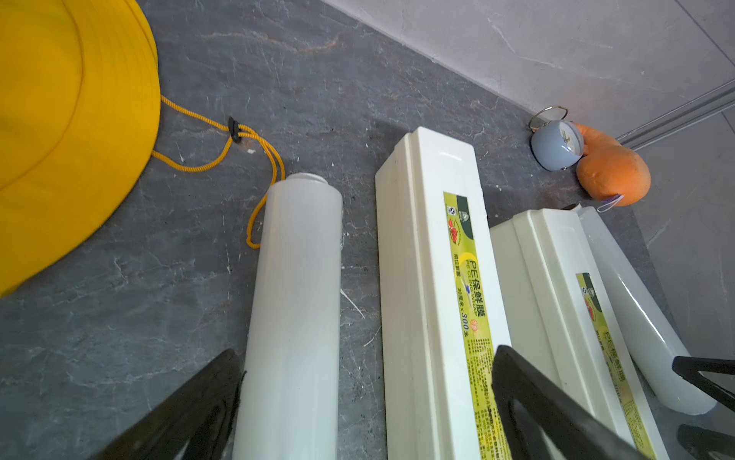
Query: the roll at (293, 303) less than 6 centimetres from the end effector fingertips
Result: No
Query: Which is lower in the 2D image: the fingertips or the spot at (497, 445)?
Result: The spot at (497, 445)
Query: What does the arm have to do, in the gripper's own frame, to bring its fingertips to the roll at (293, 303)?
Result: 5.0 centimetres to the left, 4.0 centimetres down, 7.1 centimetres forward
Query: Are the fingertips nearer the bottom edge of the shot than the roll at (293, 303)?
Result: Yes
